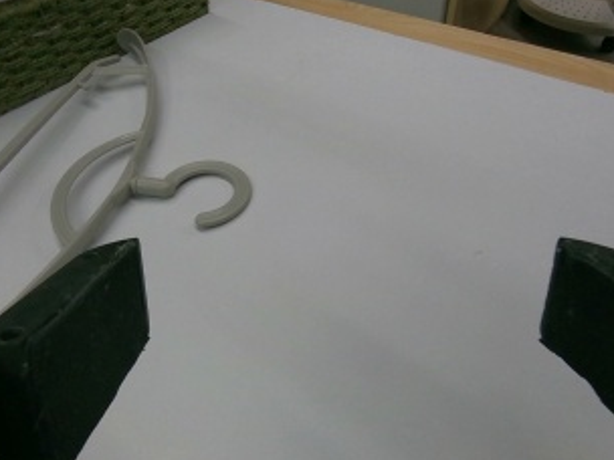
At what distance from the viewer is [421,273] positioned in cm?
25.0

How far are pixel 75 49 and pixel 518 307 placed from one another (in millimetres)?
435

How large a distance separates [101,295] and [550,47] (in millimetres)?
1919

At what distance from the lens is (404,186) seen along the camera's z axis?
29.9 cm

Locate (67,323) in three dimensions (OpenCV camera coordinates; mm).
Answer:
(-36, 14, 65)

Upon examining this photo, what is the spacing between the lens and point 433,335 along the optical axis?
0.223 meters

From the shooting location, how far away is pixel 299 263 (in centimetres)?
26.0

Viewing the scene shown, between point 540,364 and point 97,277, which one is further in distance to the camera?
point 540,364

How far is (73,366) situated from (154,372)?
0.165 m

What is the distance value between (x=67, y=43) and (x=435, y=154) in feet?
1.149

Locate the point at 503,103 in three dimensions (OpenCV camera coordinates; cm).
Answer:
(16.1, -10.4, 35.9)

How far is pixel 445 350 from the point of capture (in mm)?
218

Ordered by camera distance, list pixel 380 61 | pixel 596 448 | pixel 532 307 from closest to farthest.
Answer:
pixel 596 448
pixel 532 307
pixel 380 61

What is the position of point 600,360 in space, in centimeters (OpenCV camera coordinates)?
(5.4, 2.4, 8.1)

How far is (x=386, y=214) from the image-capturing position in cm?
28.2

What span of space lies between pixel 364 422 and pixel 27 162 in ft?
1.041

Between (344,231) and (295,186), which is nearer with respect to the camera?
(344,231)

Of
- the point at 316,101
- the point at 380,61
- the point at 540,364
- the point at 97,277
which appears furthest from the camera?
the point at 380,61

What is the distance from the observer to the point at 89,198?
30.8 cm

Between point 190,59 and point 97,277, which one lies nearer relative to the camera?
point 97,277

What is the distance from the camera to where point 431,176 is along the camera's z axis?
0.999 feet

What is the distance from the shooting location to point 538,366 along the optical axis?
0.209m

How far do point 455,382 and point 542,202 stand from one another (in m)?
0.142
